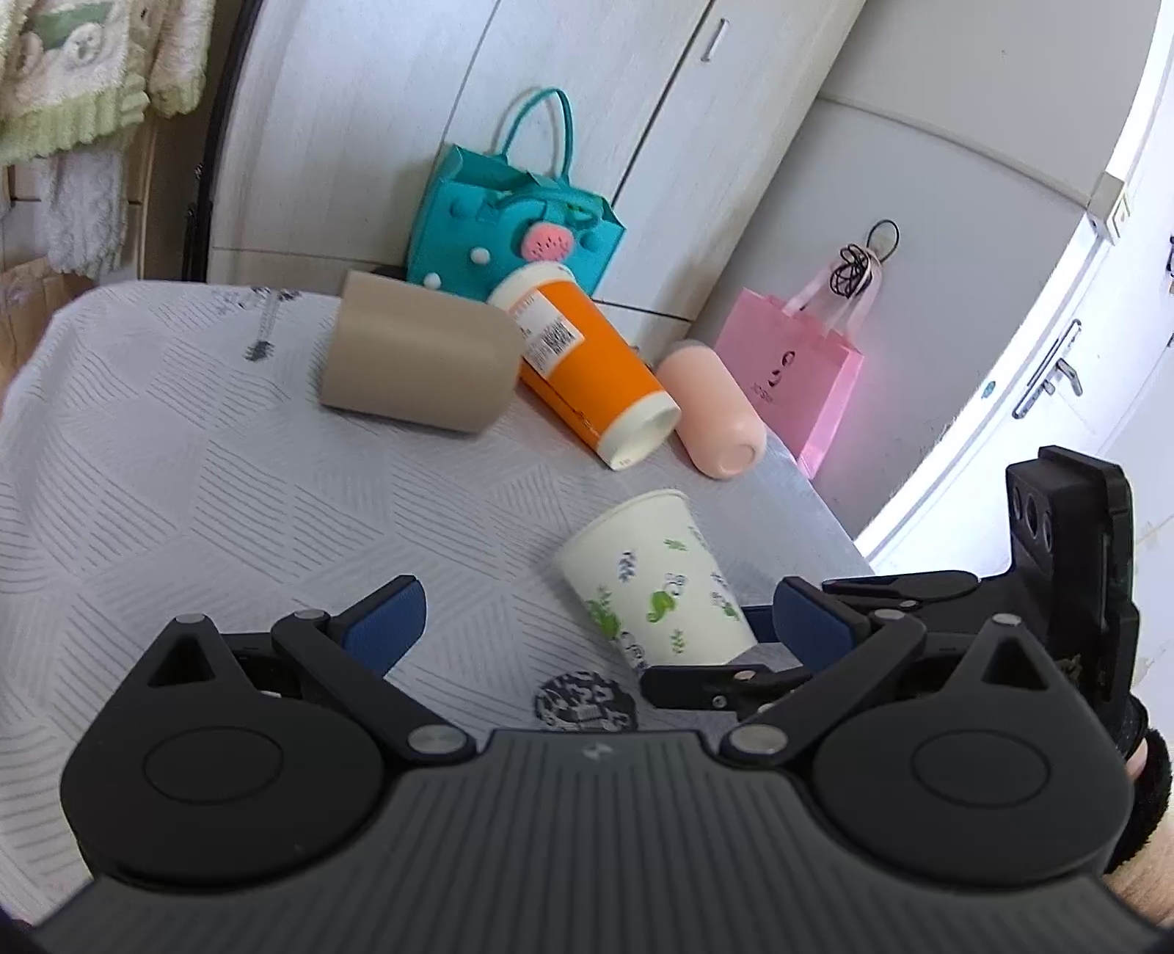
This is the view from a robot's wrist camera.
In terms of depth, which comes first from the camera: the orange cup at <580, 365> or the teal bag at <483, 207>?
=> The orange cup.
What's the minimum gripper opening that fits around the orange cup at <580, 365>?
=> Roughly 6.5 cm.
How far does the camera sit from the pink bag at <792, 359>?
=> Roughly 95.0 cm.
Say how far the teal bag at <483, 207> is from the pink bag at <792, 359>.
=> Roughly 60.3 cm.
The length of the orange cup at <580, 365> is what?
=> Roughly 15.1 cm.
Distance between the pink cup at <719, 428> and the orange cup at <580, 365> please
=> Roughly 11.0 cm.
